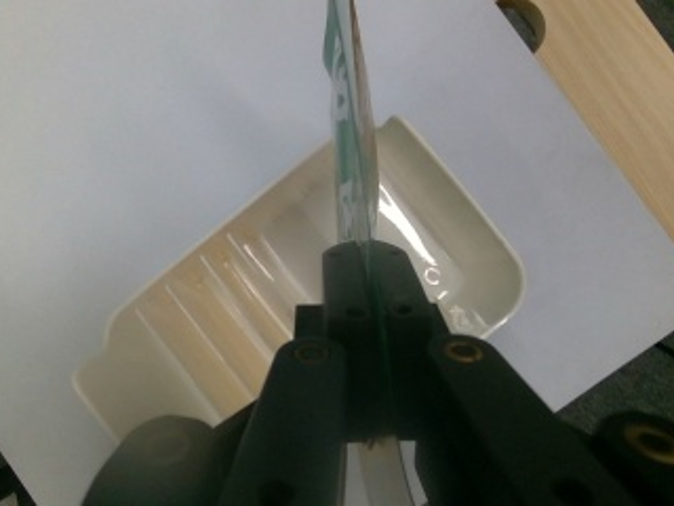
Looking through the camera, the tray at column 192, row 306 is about 31.7 cm away.
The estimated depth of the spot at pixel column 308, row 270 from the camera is 33.2 cm.
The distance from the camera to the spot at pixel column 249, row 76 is 34.0 cm.
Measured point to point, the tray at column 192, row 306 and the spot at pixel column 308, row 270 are 8.5 cm apart.
